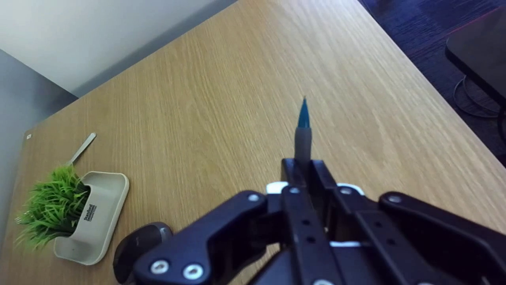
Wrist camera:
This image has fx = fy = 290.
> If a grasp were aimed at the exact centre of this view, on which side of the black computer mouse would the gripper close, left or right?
right
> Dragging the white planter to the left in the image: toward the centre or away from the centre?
away from the centre
